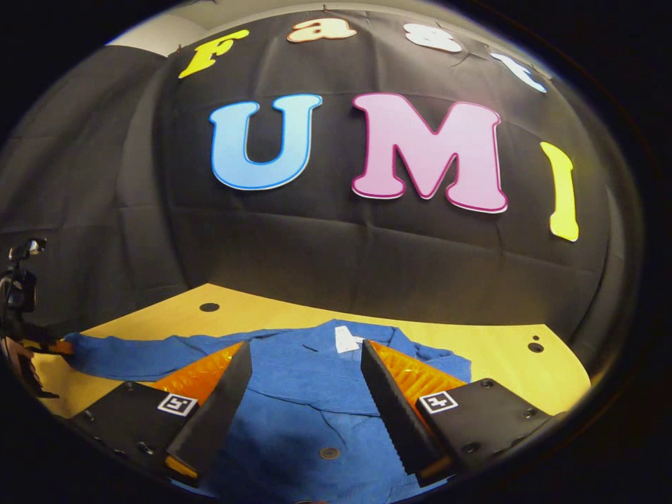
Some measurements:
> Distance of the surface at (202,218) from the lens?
Roughly 584 mm.
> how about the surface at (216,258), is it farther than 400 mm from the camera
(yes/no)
Yes
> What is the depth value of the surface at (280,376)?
Estimated at 305 mm.
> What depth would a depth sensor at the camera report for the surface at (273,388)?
I'd estimate 274 mm.
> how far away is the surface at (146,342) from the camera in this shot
Close to 273 mm.
